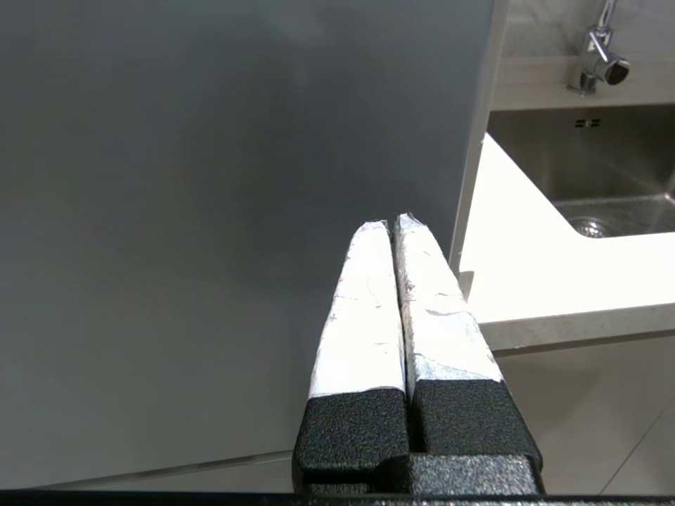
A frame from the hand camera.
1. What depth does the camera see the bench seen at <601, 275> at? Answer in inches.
17.2
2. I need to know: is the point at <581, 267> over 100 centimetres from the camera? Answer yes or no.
No
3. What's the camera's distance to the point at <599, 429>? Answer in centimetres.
57.1
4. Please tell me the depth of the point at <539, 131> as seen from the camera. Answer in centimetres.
82.1
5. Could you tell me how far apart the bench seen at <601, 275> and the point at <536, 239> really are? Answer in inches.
2.9
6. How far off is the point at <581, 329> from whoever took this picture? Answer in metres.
0.414
